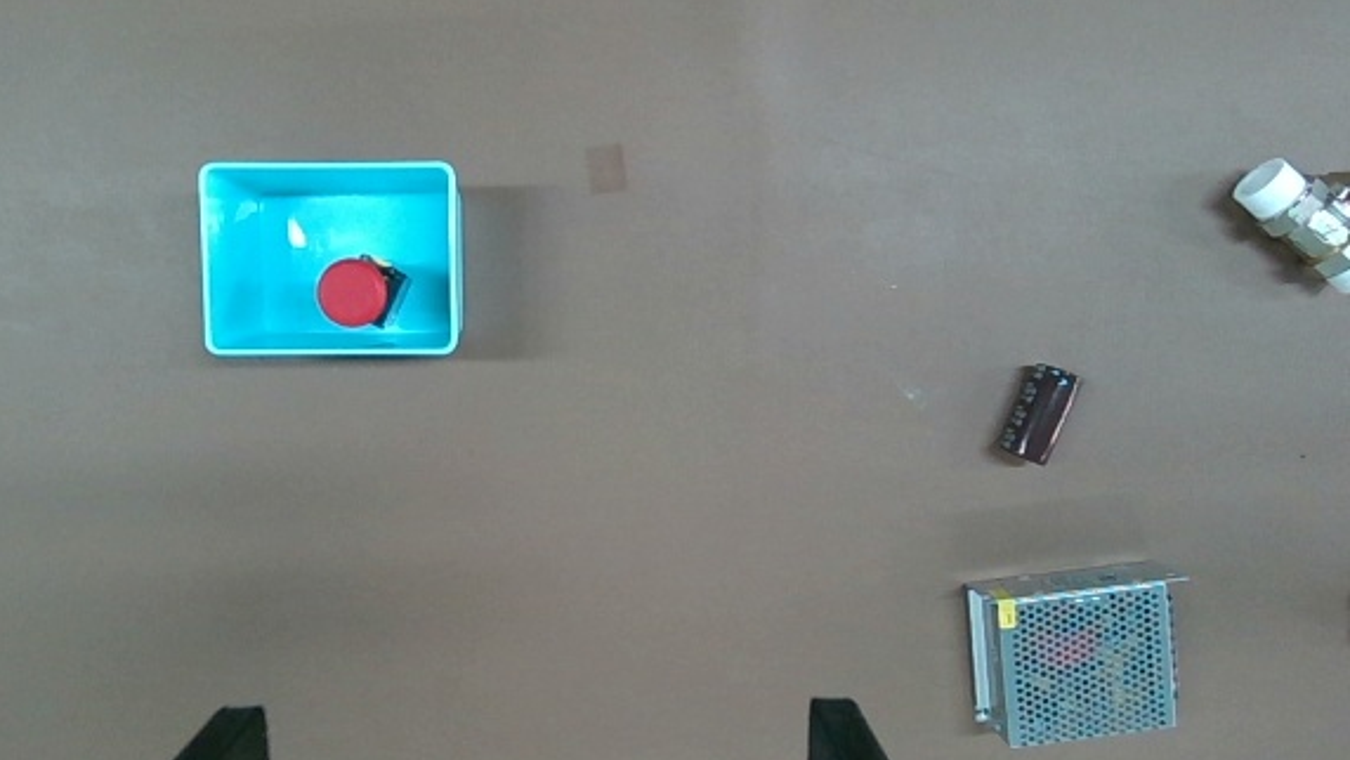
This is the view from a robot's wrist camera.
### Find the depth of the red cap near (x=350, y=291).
The depth of the red cap near (x=350, y=291) is 51.5 cm.

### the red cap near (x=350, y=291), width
From the image, the width of the red cap near (x=350, y=291) is estimated at 4.0 cm.

